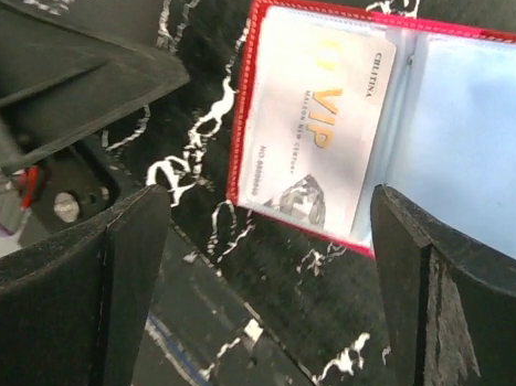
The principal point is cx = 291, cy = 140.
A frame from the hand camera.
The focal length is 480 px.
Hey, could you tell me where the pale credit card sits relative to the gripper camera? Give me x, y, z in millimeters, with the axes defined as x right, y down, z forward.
14, -31, 203
